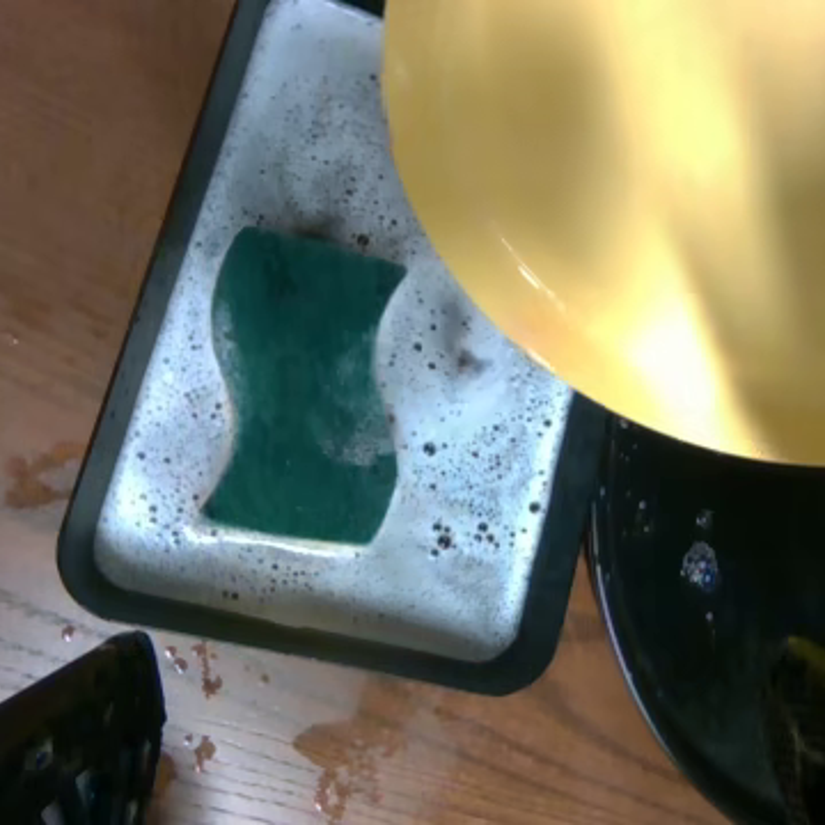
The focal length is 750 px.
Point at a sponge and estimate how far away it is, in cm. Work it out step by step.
Location: (305, 393)
Edges: (300, 538), (310, 238)
Span in pixels = √((310 - 300)² + (538 - 238)²) = 300 px
Physical span ≈ 11.4 cm
Distance from the camera = focal length × physical span / span in pixels = 750 × 11.4 / 300 = 28.5 cm
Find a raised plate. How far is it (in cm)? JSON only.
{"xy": [803, 207], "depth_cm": 18.3}
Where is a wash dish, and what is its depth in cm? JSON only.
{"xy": [150, 459], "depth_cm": 28.4}
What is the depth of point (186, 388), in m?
0.290
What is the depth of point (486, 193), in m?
0.202
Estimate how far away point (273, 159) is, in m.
0.305
